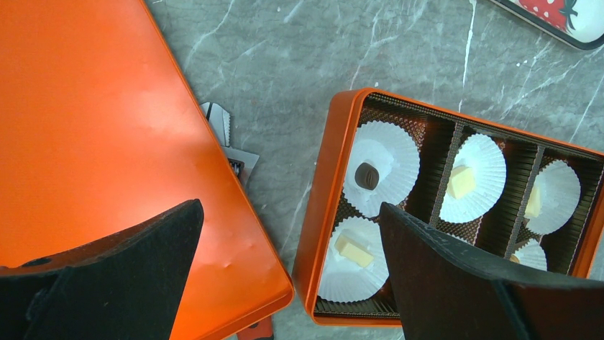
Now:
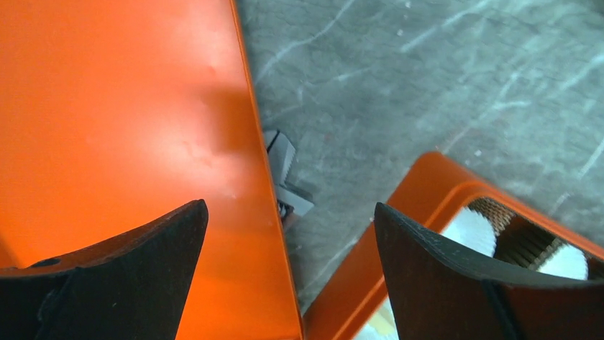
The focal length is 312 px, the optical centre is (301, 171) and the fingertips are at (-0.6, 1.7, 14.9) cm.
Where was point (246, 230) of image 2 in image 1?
[213, 200]
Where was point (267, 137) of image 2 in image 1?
[203, 108]
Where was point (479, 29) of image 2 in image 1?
out of view
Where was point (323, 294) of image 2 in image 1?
[301, 248]
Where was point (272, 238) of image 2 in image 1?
[239, 203]
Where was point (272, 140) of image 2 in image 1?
[208, 109]
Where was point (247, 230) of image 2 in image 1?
[214, 200]
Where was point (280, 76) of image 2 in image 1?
[201, 62]
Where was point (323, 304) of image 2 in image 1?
[304, 257]
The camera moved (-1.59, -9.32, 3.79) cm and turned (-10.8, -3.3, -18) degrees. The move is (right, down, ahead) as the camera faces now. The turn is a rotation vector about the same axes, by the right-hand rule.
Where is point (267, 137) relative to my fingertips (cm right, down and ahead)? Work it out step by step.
Same point in image 1: (203, 108)
Lens distortion: small
Corrected for the turn = (203, 108) rotated by (10.8, 3.3, 18) degrees = (251, 19)
Shift in y = 19 - 137 = -118 px
Pixels from centre = 19 - 171 = -152 px
Depth = (focal length · move down - pixels from centre · move ahead) / shift = (312 · (-9.32) - (-152) · 3.79) / (-118) = (-2907.84 - (-576.08)) / (-118) = -2331.76 / (-118) = 19.8 cm
Right of the camera = (x - centre x) · depth / focal length = (267 - 301) · 19.8 / 312 = -2.2 cm
Down from the camera = (y - centre y) · depth / focal length = (137 - 171) · 19.8 / 312 = -2.2 cm
From the fingertips = (right, down, depth) - fingertips = (-2.2, -2.2, 19.8) - (-0.6, 1.7, 14.9) = (-1.6, -3.9, 4.9) cm
Would closing now pinch that exact spot? no
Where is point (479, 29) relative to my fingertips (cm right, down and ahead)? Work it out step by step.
Same point in image 1: out of view, so can't triangulate
Depth ≈ 19.7 cm
Right of the camera ≈ 11.4 cm
Down from the camera ≈ -9.1 cm
From the fingertips = (right, down, depth) - fingertips = (11.4, -9.1, 19.7) - (-0.6, 1.7, 14.9) = (12.0, -10.8, 4.8) cm
Would closing now pinch that exact spot? no
